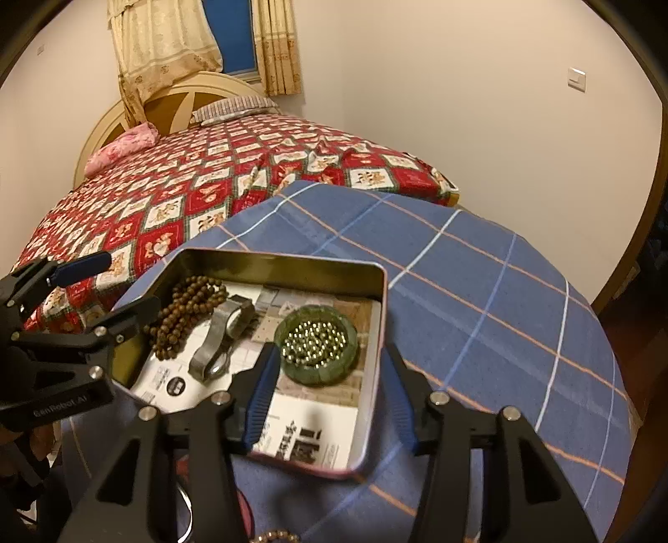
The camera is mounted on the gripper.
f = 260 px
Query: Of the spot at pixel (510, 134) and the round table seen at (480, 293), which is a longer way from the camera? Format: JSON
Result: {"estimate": "spot at pixel (510, 134)"}
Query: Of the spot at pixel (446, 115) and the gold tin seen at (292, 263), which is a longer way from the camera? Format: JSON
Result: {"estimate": "spot at pixel (446, 115)"}
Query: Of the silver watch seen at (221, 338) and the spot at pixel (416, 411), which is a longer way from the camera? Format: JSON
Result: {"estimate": "silver watch seen at (221, 338)"}
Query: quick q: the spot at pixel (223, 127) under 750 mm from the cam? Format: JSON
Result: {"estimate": false}
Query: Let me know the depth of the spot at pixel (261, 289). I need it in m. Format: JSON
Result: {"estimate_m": 0.244}
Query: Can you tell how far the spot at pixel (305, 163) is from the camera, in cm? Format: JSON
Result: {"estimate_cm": 45.3}
